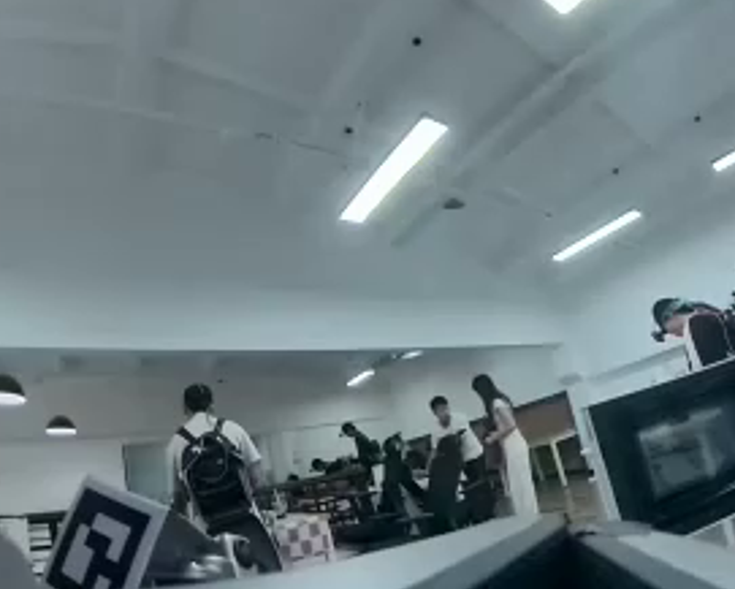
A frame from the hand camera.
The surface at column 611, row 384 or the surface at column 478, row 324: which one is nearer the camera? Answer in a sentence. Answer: Of the surface at column 611, row 384 and the surface at column 478, row 324, nearest the camera position is the surface at column 611, row 384.
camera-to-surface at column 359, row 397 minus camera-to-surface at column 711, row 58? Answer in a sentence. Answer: The surface at column 359, row 397 is farther from the camera than the surface at column 711, row 58 by 3.13 m.
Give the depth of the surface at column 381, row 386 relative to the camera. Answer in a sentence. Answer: The surface at column 381, row 386 is at a depth of 5.44 m.
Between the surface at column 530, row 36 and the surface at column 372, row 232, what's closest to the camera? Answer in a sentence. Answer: For the surface at column 530, row 36 versus the surface at column 372, row 232, closer to the camera is the surface at column 530, row 36.
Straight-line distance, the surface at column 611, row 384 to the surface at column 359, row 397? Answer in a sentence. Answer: Between the surface at column 611, row 384 and the surface at column 359, row 397, the distance is 3.17 m.
